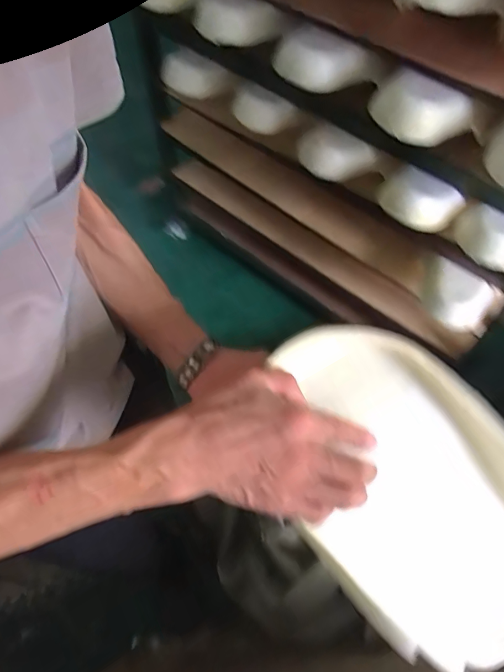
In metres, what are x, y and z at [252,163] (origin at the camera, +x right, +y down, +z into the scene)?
(0.001, -0.486, 1.227)

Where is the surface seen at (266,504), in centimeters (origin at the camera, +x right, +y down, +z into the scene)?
(1.1, 12.2, 31.4)

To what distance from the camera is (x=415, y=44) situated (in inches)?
32.25

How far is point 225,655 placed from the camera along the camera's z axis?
108.3 cm

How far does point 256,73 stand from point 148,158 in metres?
0.651

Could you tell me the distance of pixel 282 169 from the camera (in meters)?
1.188

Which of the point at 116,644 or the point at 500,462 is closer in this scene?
the point at 500,462

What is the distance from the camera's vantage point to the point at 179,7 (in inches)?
37.42

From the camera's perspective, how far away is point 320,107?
95.0cm

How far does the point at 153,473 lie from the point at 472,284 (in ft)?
2.831

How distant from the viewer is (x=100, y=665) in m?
1.079

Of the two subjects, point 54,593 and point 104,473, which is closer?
point 104,473

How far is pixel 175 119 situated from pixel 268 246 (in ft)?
1.582

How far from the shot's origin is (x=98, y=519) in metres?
0.299

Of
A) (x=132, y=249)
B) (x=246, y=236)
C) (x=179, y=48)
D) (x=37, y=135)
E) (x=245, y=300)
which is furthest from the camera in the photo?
(x=245, y=300)

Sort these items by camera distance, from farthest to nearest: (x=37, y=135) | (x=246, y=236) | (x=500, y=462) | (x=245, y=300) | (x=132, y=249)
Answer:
(x=245, y=300)
(x=246, y=236)
(x=132, y=249)
(x=500, y=462)
(x=37, y=135)

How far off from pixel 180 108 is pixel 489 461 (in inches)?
49.26

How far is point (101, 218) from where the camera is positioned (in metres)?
0.451

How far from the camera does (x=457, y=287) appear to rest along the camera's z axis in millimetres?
935

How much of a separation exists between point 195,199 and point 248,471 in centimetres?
137.2

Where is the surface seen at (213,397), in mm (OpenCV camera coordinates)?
(-28, 45, 318)

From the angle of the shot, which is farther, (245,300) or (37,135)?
(245,300)

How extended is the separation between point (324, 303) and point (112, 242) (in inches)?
42.56
